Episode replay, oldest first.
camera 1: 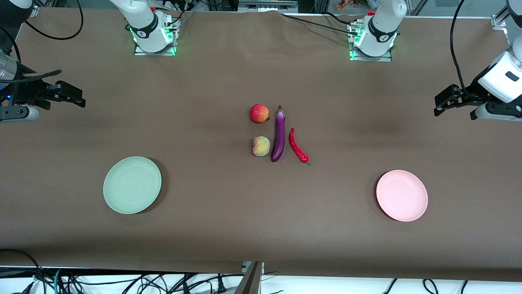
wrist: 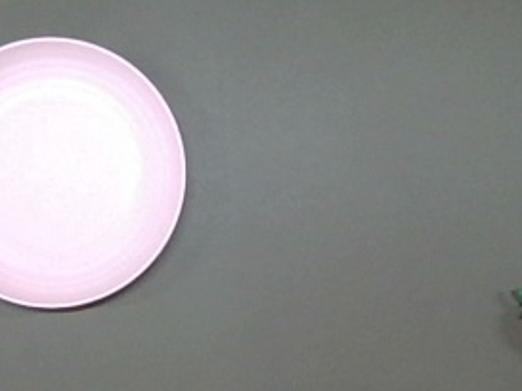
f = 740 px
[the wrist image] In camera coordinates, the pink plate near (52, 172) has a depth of 55.3 centimeters.
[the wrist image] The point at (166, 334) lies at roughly 55.8 centimeters from the camera.
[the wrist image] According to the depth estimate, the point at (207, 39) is 58.7 centimeters from the camera.
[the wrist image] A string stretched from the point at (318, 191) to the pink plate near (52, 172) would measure 20.3 centimeters.
